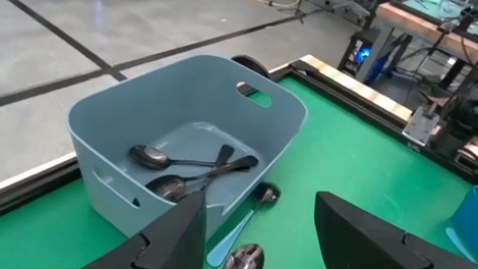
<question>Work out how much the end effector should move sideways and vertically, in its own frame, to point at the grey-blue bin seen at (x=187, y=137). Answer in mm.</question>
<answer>Left: 79 millimetres, down: 102 millimetres.</answer>
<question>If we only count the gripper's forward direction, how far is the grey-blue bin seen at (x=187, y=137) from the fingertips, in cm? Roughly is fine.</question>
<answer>39 centimetres.</answer>
